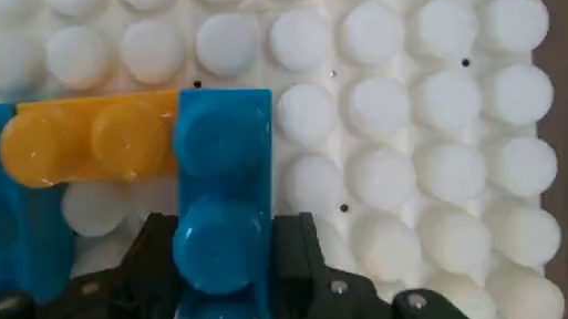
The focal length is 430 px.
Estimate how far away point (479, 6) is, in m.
0.191
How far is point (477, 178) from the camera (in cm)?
18.6
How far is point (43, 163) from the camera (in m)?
0.141
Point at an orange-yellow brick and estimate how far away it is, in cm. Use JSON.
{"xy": [91, 139], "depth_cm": 14.1}
